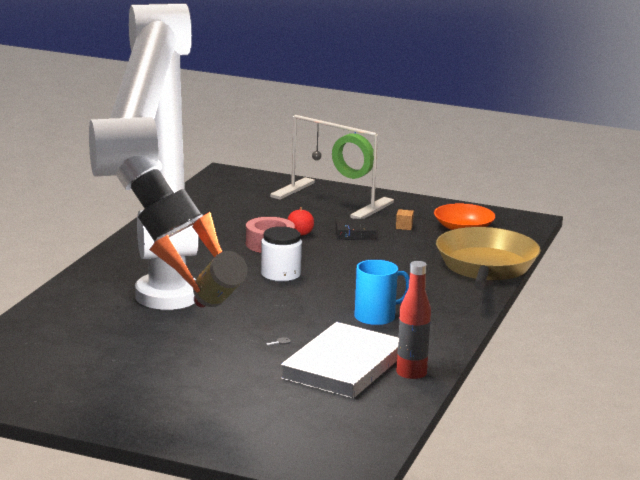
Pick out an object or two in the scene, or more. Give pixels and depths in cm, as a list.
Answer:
- pan (487, 253): 364.5 cm
- bowl (463, 216): 385.2 cm

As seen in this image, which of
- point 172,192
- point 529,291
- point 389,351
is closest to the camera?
point 172,192

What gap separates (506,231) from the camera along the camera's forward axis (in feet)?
12.060

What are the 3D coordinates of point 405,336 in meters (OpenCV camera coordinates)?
(0.166, 0.187, 3.005)

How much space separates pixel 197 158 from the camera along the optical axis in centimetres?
710.1

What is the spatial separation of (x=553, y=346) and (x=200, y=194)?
6.068ft

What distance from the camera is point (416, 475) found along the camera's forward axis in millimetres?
4512

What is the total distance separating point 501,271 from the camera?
11.436 ft

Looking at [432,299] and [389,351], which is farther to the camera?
[432,299]

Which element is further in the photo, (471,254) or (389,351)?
(471,254)

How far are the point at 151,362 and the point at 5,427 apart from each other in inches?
14.14

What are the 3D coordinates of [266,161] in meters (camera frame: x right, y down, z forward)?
(-0.245, -0.359, 7.095)

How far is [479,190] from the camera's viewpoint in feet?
22.403

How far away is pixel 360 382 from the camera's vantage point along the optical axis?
2.961 metres

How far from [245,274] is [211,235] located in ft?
0.407

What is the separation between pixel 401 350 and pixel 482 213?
2.945 feet

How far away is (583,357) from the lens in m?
5.287

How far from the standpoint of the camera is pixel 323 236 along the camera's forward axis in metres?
3.721
